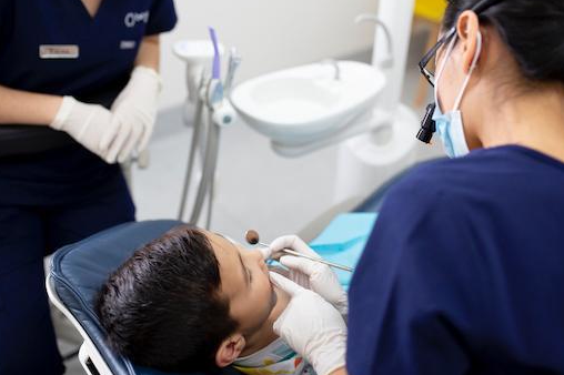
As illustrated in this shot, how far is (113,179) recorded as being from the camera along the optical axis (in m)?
1.54

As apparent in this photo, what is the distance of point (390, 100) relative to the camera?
81.1 inches

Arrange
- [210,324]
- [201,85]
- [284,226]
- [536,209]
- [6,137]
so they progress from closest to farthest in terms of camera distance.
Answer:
1. [536,209]
2. [210,324]
3. [6,137]
4. [201,85]
5. [284,226]

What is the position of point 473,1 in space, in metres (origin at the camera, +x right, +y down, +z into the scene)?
(0.25, -0.24, 0.77)

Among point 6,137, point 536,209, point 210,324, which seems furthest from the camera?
point 6,137

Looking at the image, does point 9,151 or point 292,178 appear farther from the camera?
point 292,178

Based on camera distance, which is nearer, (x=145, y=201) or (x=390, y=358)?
(x=390, y=358)

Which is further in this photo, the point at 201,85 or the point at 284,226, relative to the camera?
the point at 284,226

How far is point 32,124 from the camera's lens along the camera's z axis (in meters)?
1.31

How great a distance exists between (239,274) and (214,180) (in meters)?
0.71

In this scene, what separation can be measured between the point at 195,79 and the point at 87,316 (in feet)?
2.61

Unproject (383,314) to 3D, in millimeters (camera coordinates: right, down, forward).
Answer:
(112, 140, 666)

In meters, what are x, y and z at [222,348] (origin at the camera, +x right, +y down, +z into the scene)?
(-0.10, 0.27, 1.02)

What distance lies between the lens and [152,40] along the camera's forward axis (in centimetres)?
164

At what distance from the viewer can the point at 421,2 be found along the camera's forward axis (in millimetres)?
2909

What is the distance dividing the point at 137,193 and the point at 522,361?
2097mm

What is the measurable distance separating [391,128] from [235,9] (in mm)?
1103

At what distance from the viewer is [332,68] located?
2.00 m

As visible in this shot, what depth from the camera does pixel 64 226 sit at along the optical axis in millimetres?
1449

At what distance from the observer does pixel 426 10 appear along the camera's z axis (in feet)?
9.54

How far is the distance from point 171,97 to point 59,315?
1227 mm

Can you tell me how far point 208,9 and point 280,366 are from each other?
6.49 feet

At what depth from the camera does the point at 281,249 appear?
3.91ft
